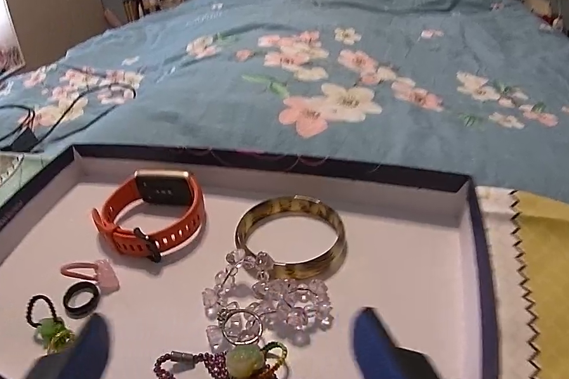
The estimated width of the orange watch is 7 cm.
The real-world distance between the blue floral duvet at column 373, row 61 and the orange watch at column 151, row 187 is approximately 58 cm.
